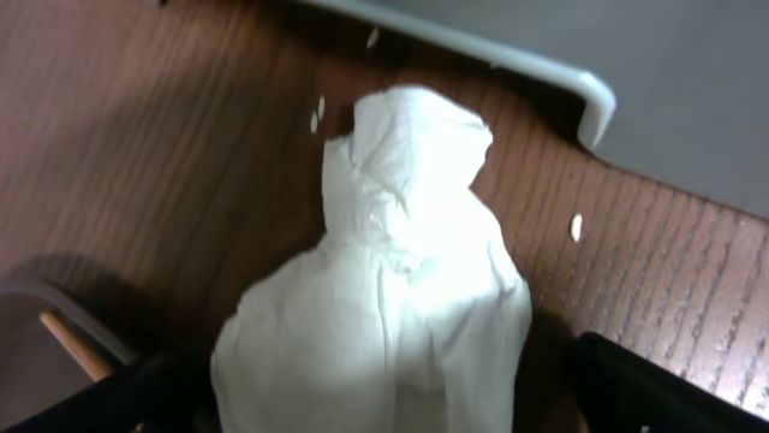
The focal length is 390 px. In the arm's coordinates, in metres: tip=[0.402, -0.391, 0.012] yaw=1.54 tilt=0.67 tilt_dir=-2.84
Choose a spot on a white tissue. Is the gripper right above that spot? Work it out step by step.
White tissue: at (369, 344)
Spot straight below the gripper: (383, 355)
Offset right in the picture ≈ 0.001 m
Offset up in the picture ≈ 0.004 m
Picture right, in the arm's axes = (cos(yaw), sin(yaw)) = (cos(1.54), sin(1.54)) = (0.031, 1.000)
Picture up, in the arm's axes = (-sin(yaw), cos(yaw)) = (-1.000, 0.031)
Move = offset right × picture right + offset up × picture up = 0.001 × (0.031, 1.000) + 0.004 × (-1.000, 0.031) = (-0.004, 0.001) m
New position = tip + move = (0.402, -0.391) + (-0.004, 0.001) = (0.398, -0.390) m
Distance to move = √((-0.004)² + 0.001²) = 0.004 m
Lined up (within 0.02 m)? 0.004 < 0.02, so yes
